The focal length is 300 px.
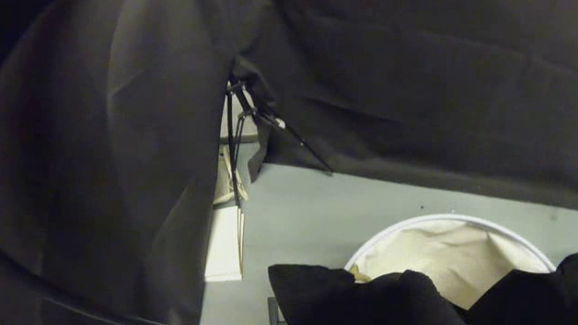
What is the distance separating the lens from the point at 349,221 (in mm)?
920

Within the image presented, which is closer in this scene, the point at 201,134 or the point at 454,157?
the point at 201,134

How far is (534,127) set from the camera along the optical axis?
70.9cm

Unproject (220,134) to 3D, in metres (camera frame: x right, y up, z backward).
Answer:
(-0.221, 0.102, -0.915)

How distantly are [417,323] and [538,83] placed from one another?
88.8 cm

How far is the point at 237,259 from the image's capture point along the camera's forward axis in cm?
83.4

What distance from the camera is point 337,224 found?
914 millimetres

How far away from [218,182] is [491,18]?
3.146 ft

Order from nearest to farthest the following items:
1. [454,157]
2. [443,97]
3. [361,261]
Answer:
[361,261] → [443,97] → [454,157]

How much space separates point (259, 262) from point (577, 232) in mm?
1316

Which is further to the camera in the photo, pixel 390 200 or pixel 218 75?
pixel 390 200

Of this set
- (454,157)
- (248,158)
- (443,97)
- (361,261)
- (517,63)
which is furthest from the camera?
(248,158)

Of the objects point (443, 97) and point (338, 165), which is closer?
point (443, 97)

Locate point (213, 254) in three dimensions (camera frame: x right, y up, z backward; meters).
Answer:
(-0.251, -0.298, -0.854)

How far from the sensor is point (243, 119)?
941 millimetres

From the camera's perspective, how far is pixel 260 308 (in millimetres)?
727

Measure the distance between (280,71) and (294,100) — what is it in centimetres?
12.9

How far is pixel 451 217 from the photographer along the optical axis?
0.402 m

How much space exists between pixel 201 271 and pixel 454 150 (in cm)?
94.3

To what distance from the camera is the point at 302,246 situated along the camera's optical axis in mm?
866

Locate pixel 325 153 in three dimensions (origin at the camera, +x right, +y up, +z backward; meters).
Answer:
(0.127, 0.037, -1.039)

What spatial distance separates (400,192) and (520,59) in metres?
0.659

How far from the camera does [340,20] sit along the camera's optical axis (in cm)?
70.4
